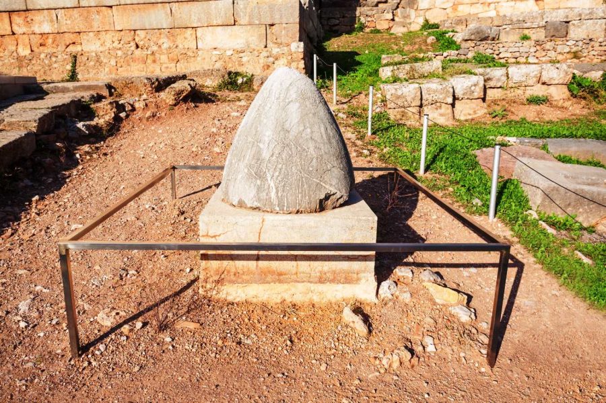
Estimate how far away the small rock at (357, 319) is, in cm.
310.9
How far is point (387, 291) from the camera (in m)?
3.461
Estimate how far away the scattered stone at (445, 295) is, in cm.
343.0
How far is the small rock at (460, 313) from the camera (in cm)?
330.1
